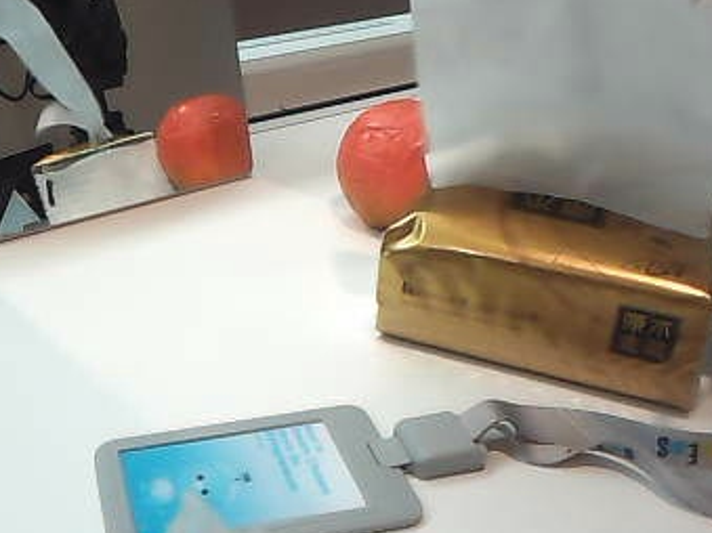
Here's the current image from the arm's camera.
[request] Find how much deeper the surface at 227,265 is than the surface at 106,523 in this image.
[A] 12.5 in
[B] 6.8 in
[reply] B
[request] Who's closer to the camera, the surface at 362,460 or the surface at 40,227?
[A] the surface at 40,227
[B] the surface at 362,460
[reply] B
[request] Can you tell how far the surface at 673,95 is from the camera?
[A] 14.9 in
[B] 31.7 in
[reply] A
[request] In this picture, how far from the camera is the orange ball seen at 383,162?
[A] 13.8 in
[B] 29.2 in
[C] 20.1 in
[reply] C
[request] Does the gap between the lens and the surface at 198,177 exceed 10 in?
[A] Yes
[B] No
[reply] A
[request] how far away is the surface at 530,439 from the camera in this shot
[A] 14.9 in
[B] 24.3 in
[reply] A
